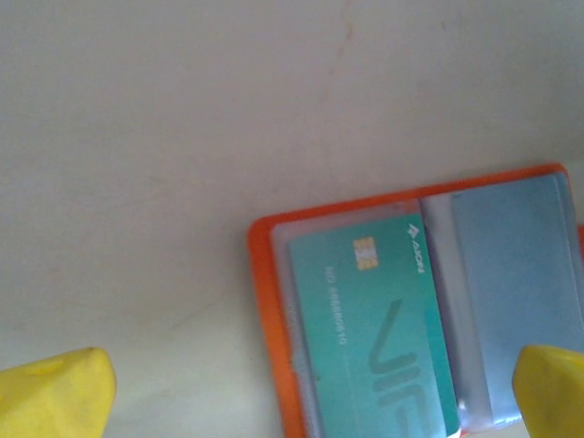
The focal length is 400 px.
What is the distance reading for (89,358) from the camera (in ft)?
0.29

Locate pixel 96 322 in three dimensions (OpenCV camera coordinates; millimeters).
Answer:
(-69, 37, 142)

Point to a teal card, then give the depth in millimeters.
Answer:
(371,342), 140 millimeters

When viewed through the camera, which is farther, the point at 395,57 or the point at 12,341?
the point at 395,57

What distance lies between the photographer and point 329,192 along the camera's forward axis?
0.518ft

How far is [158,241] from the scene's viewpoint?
147 mm

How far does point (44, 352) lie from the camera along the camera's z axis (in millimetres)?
139

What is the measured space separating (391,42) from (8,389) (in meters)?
0.17

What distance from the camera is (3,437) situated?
0.213 ft

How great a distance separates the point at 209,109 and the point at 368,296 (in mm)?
91

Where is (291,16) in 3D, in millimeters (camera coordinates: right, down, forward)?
(0, -81, 159)

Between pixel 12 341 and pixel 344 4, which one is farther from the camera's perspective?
pixel 344 4

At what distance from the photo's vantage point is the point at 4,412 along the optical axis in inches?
2.59

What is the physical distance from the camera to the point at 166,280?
0.15 m

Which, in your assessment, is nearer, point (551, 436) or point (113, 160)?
point (551, 436)

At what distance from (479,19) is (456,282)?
11.6 cm

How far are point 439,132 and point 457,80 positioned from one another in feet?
0.08

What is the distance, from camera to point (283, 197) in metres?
0.15
